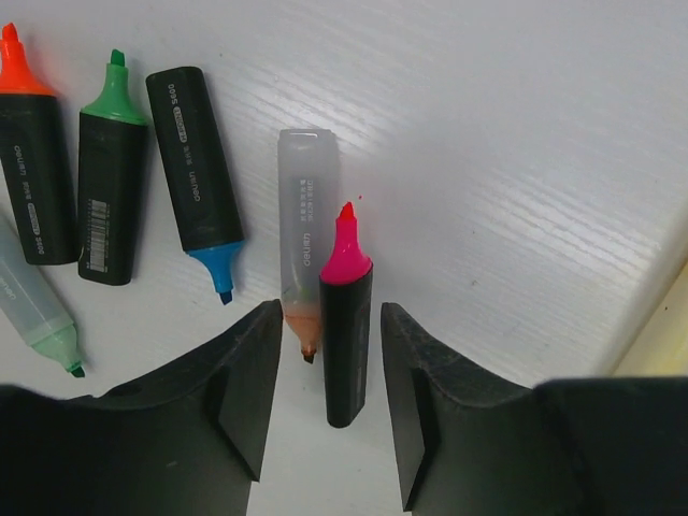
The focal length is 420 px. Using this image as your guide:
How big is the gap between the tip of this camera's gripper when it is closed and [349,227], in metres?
0.041

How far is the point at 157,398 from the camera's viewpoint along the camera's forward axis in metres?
0.069

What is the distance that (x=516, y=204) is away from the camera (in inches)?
6.96

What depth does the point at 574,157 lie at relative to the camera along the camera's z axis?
0.560 ft

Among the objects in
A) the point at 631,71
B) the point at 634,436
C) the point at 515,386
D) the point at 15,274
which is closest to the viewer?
the point at 634,436

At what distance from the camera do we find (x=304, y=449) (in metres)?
0.211

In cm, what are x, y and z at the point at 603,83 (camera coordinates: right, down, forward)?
(10.1, -7.1, 16.4)

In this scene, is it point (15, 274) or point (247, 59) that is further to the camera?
point (15, 274)

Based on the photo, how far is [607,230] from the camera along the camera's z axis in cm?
17.6

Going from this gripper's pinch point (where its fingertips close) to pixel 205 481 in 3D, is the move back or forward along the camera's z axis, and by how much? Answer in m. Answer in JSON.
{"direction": "back", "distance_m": 0.071}

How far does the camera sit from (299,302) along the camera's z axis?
0.184 m

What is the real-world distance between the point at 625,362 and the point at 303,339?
0.142 metres

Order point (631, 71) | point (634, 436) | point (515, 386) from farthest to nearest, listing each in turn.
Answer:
point (631, 71) > point (515, 386) > point (634, 436)

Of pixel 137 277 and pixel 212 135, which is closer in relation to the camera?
pixel 212 135

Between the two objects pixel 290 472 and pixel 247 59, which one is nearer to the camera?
pixel 247 59

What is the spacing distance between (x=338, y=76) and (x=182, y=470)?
153mm

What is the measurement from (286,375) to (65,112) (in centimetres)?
15.4

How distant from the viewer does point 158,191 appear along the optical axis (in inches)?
7.40

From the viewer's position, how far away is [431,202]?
17.9cm

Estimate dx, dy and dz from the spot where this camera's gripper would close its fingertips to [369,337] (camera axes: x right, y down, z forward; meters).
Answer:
(0.016, 0.016, 0.037)

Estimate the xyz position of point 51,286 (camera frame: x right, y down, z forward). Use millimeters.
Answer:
(-144, 11, 203)

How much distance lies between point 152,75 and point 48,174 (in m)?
0.062

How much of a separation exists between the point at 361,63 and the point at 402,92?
20 millimetres

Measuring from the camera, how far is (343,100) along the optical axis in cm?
17.3

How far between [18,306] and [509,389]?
218 mm

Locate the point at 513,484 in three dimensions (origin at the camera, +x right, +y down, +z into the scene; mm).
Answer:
(18, 23, 44)

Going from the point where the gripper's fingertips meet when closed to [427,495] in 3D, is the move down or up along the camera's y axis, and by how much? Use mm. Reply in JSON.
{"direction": "down", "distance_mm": 26}
